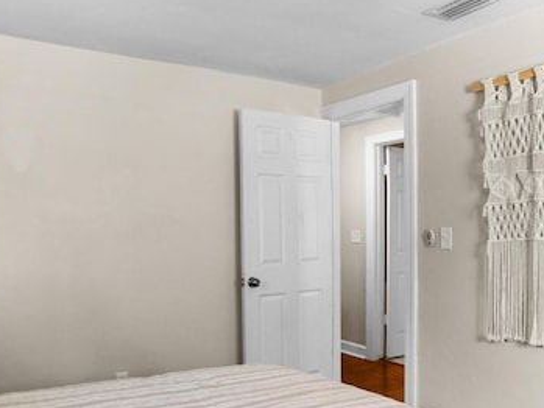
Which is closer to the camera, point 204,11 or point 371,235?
point 204,11

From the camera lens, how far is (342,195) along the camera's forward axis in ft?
18.7

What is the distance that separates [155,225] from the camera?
3.48 meters

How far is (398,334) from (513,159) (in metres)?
3.02

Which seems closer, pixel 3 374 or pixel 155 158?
pixel 3 374

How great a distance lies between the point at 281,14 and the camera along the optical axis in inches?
113

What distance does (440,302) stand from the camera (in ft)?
10.6

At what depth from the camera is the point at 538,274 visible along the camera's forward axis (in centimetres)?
271

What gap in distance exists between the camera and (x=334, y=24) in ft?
9.87

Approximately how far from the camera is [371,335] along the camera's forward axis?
213 inches

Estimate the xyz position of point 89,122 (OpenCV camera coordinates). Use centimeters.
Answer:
(-104, -46, 331)

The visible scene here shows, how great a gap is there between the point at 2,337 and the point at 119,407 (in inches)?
62.1

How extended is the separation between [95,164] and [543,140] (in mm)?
2333

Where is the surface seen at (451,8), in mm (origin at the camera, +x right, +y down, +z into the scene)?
(836, -904, 2828)

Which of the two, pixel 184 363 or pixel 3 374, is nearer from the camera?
pixel 3 374

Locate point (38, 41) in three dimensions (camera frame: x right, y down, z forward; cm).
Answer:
(-127, -87, 318)

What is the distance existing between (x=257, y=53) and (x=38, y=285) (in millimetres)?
1808

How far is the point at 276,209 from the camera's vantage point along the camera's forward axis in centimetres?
381

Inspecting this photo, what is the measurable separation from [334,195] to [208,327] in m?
1.29

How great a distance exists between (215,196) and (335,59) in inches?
43.8

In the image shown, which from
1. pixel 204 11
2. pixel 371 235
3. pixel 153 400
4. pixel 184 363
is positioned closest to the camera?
pixel 153 400

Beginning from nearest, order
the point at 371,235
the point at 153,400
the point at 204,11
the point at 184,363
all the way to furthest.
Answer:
1. the point at 153,400
2. the point at 204,11
3. the point at 184,363
4. the point at 371,235

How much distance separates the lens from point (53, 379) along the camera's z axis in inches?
121
